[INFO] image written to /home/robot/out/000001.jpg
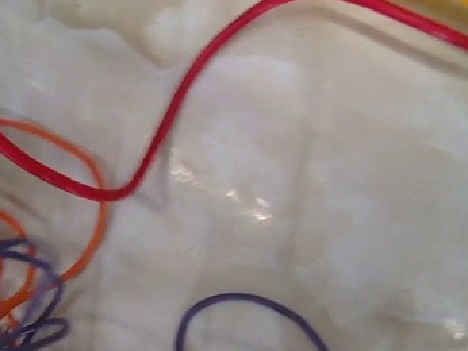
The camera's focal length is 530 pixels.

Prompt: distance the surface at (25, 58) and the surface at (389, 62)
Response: 9.1 cm

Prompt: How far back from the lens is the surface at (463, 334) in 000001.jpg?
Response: 11.6 cm

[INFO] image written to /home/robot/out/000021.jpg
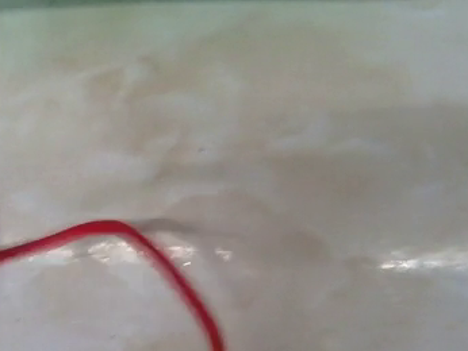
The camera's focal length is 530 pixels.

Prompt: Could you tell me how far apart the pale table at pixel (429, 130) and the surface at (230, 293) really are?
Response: 5.5 cm

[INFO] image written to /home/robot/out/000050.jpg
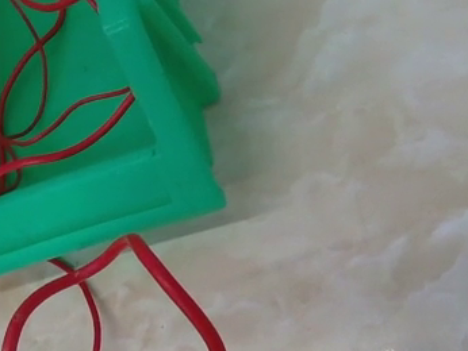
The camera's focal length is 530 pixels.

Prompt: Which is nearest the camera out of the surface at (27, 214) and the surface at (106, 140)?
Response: the surface at (27, 214)

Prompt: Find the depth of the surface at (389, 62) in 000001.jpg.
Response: 12.5 cm

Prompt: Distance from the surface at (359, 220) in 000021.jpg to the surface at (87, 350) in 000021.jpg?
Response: 6.7 cm

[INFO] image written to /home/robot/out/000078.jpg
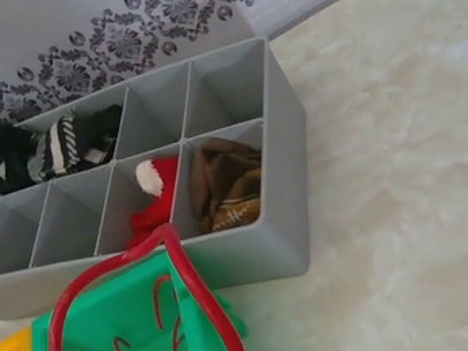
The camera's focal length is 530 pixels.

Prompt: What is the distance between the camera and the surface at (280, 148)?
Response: 35.9 cm

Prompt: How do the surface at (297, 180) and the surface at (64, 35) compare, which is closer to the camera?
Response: the surface at (297, 180)

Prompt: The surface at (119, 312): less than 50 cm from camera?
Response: yes

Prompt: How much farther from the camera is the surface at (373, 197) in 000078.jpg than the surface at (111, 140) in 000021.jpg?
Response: 24.9 cm

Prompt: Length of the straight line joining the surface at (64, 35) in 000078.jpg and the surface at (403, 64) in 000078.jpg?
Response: 28.5 cm

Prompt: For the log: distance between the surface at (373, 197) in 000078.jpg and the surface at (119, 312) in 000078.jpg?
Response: 19.0 cm

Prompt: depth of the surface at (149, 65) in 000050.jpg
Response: 15.2 cm

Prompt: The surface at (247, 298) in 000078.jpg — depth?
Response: 37.4 cm

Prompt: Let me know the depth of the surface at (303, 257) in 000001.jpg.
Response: 12.3 cm

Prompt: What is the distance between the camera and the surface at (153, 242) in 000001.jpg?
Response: 13.0 cm

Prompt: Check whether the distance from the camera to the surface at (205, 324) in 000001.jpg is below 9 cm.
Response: no

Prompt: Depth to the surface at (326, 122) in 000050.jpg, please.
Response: 20.1 cm

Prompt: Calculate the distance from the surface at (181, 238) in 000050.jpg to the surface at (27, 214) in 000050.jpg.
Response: 5.8 cm

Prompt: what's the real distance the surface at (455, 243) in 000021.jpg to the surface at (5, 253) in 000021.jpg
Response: 10.0 cm

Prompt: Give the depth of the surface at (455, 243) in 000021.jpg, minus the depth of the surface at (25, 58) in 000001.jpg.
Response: -3.0 cm

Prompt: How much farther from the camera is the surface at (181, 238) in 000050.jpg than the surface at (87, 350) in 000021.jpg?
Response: 9.2 cm

